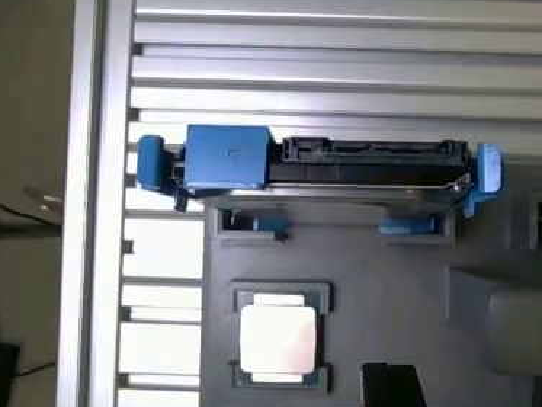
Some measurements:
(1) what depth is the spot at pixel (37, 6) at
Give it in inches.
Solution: Estimated at 51.2 inches.
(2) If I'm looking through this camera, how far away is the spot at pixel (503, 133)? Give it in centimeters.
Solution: Close to 32.8 centimeters.
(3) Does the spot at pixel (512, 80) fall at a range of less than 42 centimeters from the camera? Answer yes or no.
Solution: yes
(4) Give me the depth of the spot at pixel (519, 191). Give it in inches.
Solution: Estimated at 12.5 inches.
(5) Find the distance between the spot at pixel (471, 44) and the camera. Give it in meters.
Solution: Around 0.336 meters.
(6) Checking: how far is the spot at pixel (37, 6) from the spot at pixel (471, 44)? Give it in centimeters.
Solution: Roughly 118.9 centimeters in a straight line.
